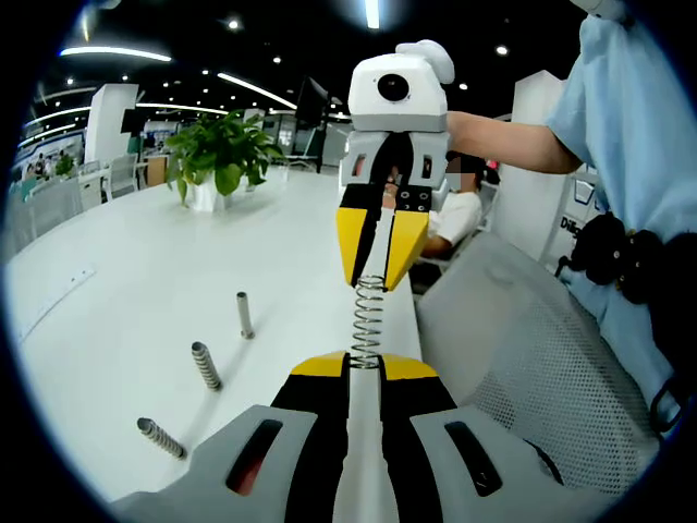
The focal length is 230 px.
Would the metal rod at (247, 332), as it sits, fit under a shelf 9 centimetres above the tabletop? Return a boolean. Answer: True
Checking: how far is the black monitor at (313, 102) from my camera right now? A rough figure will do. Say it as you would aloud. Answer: One hundred fifty-eight centimetres
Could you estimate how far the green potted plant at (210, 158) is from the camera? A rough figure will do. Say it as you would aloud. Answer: Forty-six centimetres
